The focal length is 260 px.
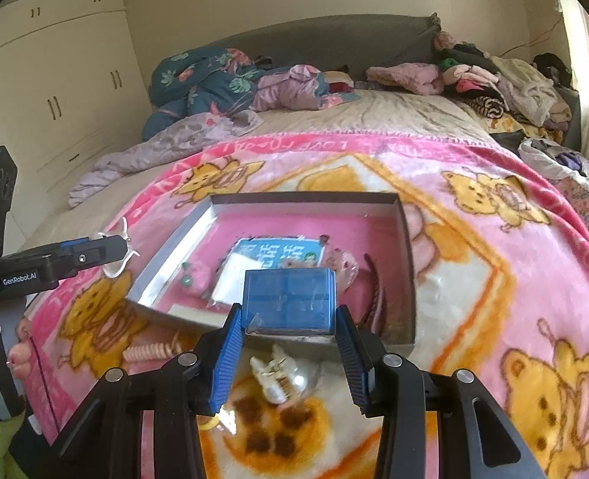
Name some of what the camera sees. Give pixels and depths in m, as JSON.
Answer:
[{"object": "small blue case", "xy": [290, 302], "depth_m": 0.106}, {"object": "dark clip", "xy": [377, 304], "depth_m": 0.204}]

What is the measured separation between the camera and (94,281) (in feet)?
1.114

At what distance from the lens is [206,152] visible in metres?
0.640

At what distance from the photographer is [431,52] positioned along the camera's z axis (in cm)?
122.8

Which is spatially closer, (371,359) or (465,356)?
(371,359)

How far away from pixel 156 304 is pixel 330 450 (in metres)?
0.257

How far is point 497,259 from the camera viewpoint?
24.6 centimetres

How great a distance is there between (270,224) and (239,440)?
0.935 ft

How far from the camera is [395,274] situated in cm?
26.4

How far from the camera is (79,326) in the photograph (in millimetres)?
256

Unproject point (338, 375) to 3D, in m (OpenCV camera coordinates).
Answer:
(0.038, 0.114, 0.191)

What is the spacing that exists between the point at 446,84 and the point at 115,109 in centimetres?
282.8

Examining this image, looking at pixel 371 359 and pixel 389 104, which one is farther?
pixel 389 104

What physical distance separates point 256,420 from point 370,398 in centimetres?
15.7

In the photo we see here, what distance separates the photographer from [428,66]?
3.775 ft

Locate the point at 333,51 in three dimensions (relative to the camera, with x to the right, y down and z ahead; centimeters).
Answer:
(29.4, -138.3, 148.3)

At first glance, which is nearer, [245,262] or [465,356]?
[465,356]

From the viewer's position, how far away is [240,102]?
1.110 m
